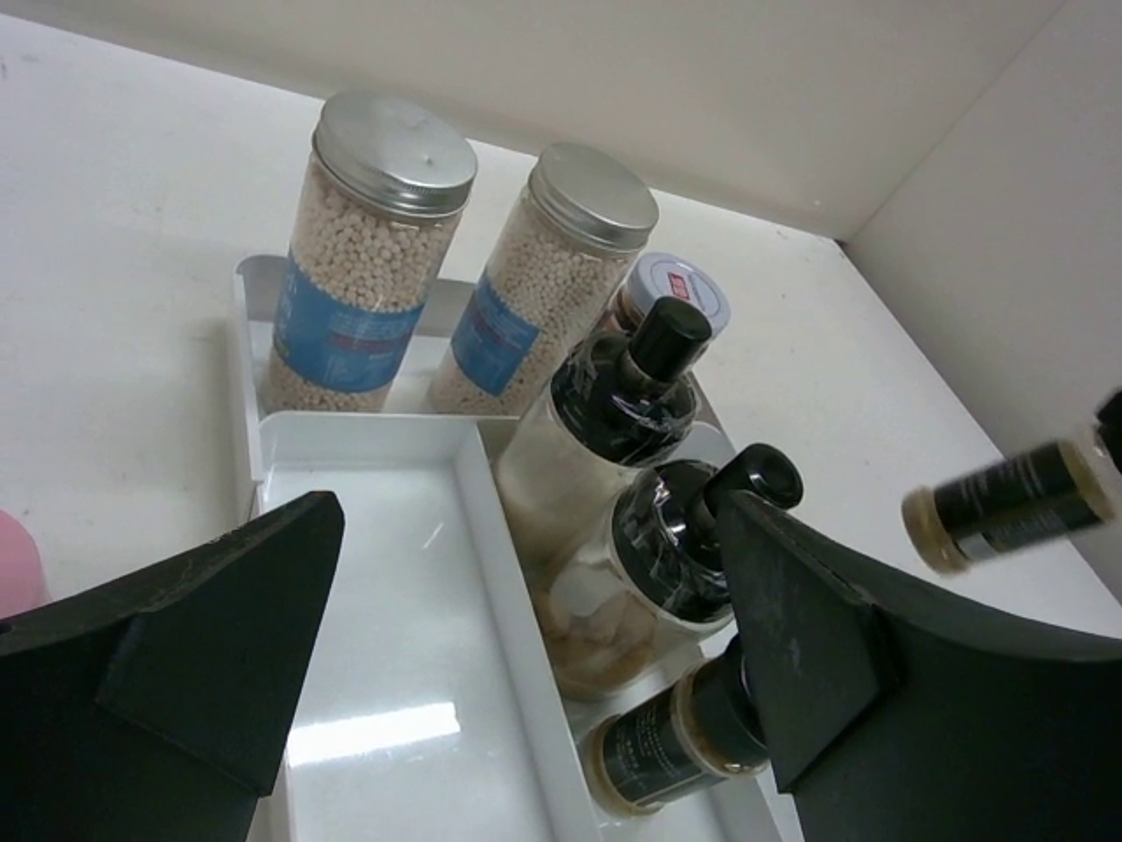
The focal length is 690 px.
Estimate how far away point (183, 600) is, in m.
0.088
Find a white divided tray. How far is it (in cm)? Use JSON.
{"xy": [433, 732], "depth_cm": 26.9}
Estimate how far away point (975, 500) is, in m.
0.276
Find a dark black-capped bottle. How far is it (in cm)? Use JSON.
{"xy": [617, 407], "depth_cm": 26.2}
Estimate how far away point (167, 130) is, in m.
0.427
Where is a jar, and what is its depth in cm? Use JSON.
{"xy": [391, 171], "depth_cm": 23.0}
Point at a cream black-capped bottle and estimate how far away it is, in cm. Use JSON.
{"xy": [1058, 490], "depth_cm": 25.4}
